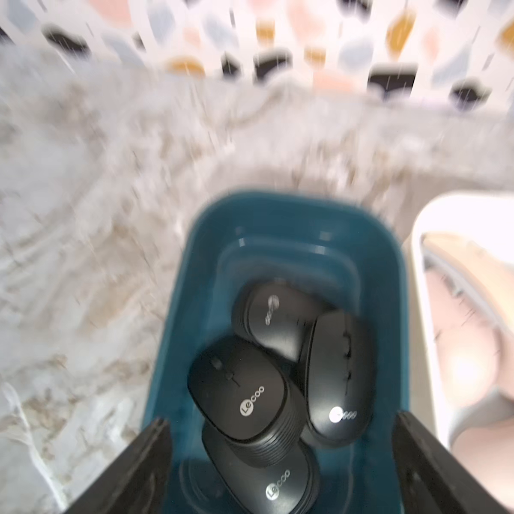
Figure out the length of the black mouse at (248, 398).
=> Approx. 3.6 in.
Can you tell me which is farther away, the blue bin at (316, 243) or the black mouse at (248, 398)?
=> The blue bin.
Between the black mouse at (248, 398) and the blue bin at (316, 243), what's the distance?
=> Approx. 5.5 in.
